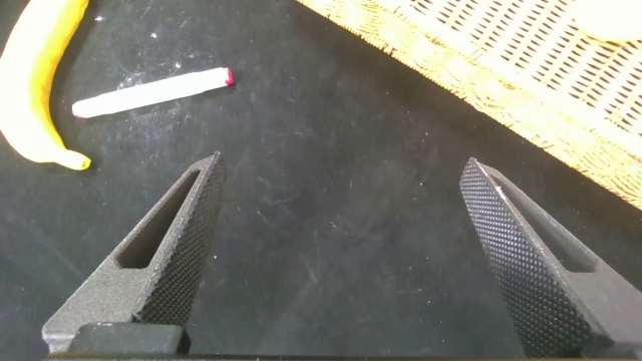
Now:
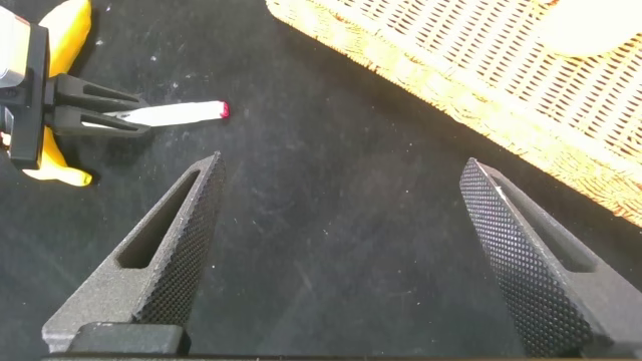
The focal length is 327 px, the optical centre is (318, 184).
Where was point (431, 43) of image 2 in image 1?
[453, 25]
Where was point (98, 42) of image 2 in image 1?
[98, 18]
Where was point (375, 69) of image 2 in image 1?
[391, 52]
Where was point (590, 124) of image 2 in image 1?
[624, 116]
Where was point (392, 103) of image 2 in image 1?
[408, 89]
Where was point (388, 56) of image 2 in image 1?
[406, 37]
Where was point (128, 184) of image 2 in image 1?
[129, 168]
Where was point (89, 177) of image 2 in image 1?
[88, 162]
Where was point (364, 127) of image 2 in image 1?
[377, 114]
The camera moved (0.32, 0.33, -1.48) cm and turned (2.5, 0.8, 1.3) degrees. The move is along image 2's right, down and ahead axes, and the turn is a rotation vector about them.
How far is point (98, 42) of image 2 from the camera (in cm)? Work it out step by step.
Match in image 1: (98, 18)
Lens distortion: small
Without the rotation = (98, 18) rotated by (-2.5, -0.8, -1.3) degrees = (92, 39)
Disparity in x = 92 − 98 = -6 px, too small to triangulate
Depth by eye ≈ 33.0 cm
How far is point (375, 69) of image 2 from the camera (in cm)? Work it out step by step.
Match in image 1: (391, 52)
Lens distortion: small
Without the rotation = (391, 52) rotated by (-2.5, -0.8, -1.3) degrees = (382, 67)
Disparity in x = 382 − 375 = 7 px, too small to triangulate
Depth by eye ≈ 28.3 cm
